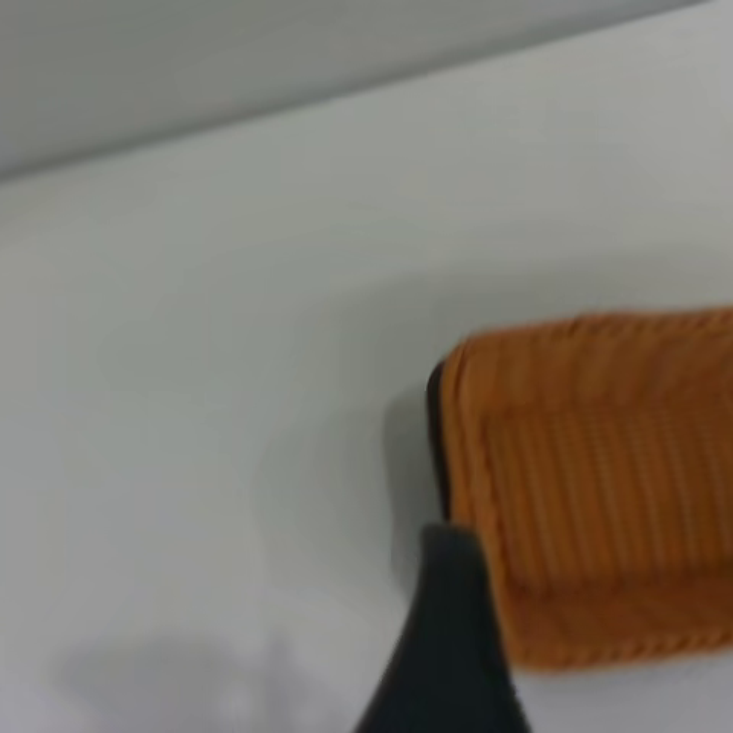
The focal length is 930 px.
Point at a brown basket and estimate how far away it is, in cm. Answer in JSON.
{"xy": [636, 475], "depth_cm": 61.6}
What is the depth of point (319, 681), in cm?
62.5
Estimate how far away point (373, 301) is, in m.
0.710
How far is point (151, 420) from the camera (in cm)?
66.3
